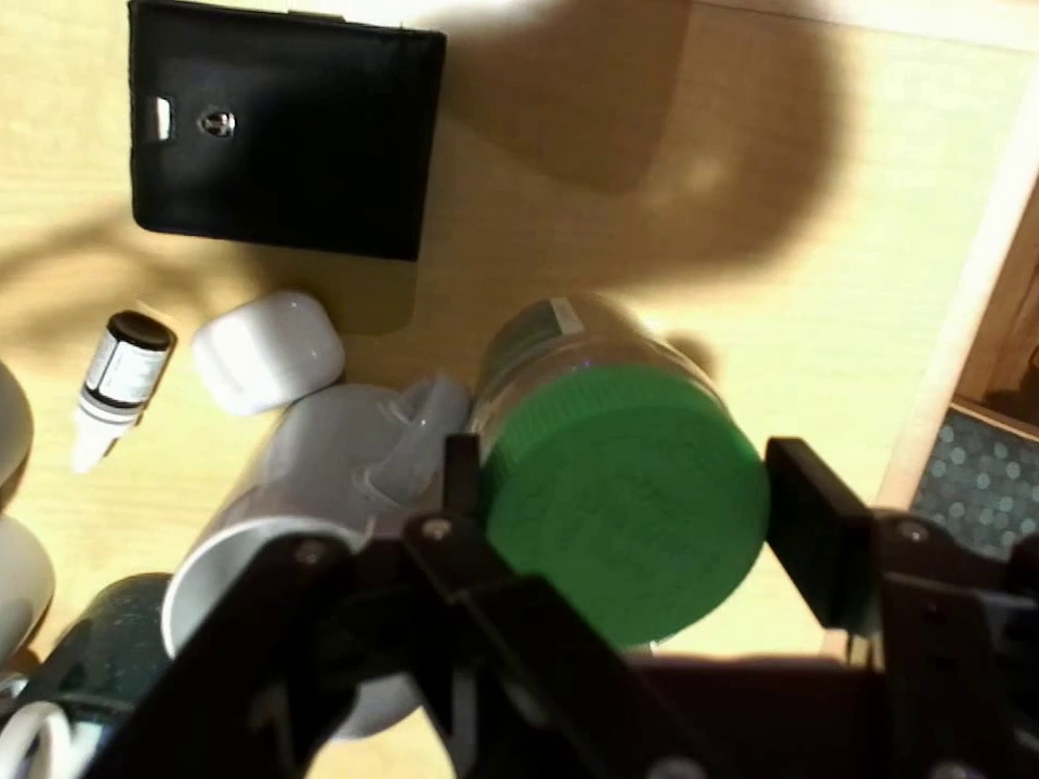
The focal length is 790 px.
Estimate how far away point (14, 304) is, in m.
0.34
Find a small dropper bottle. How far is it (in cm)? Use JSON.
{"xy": [125, 369], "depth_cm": 31.8}
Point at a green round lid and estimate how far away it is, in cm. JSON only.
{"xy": [631, 510], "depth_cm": 15.1}
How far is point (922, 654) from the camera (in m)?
0.09
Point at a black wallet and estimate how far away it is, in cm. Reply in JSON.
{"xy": [284, 130], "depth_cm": 28.4}
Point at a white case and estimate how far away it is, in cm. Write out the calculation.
Location: (270, 352)
Opposite edges: (204, 384), (331, 323)
Size in pixels = √((331 − 204)² + (384 − 323)²) = 141 px
Physical size ≈ 5.9 cm
Distance = focal length × physical size / size in pixels = 790 × 5.9 / 141 = 33.1 cm
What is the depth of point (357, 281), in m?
0.33
